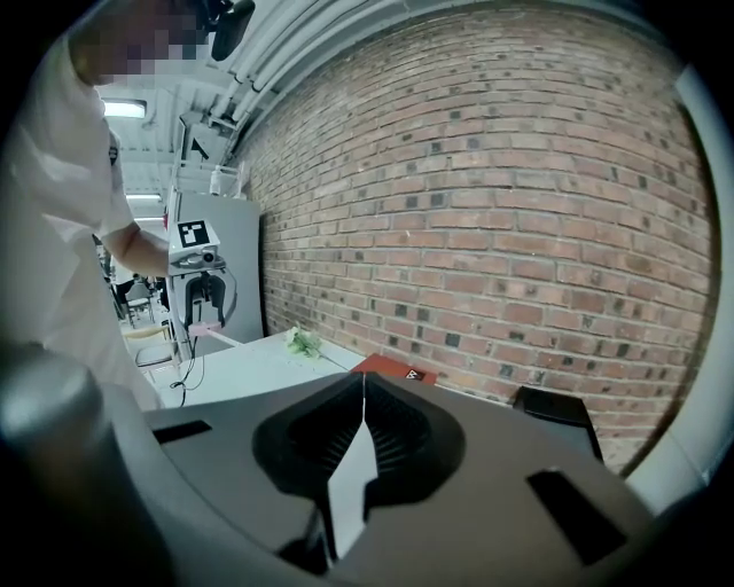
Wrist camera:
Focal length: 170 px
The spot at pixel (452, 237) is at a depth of 45.2 centimetres.
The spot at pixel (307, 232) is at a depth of 80.9 centimetres.
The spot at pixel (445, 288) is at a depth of 48.3 centimetres.
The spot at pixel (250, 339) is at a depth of 105.7 centimetres.
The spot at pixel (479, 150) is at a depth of 36.1 centimetres.
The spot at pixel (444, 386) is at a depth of 50.9 centimetres.
